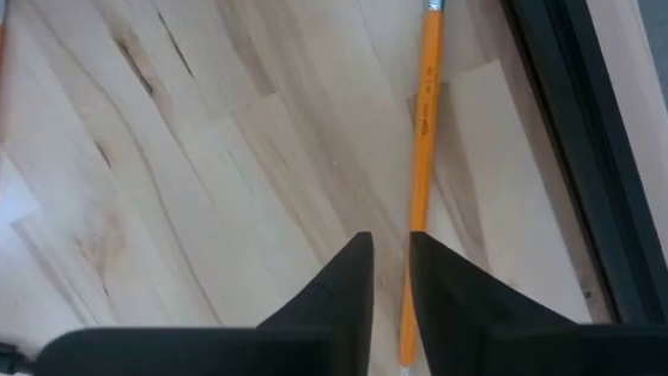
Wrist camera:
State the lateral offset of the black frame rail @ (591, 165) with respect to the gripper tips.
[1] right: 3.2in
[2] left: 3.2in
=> 1
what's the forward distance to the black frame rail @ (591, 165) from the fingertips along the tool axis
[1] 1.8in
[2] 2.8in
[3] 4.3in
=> 1
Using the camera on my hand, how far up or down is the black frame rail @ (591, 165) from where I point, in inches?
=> up: 0.3in
